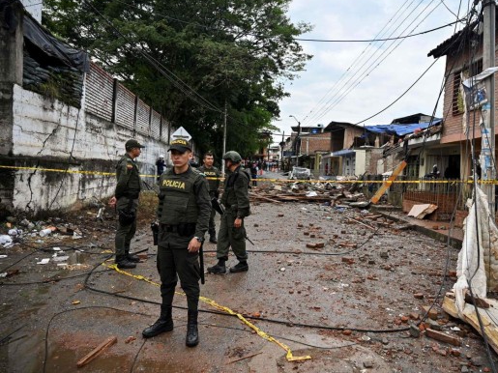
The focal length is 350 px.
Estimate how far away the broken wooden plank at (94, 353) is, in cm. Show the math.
Opposite edges: (76, 366), (116, 337)
True size ≈ 41.3 cm
Apparent size = sqrt((116 - 76)^2 + (366 - 337)^2) = 49 px
Distance from the camera = focal length * true size / apparent size = 350 * 41.3 / 49 = 295.0 cm
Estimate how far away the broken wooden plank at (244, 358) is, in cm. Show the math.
Opposite edges: (227, 363), (262, 352)
True size ≈ 30.8 cm
Apparent size = sqrt((262 - 227)^2 + (363 - 352)^2) = 37 px
Distance from the camera = focal length * true size / apparent size = 350 * 30.8 / 37 = 291.4 cm
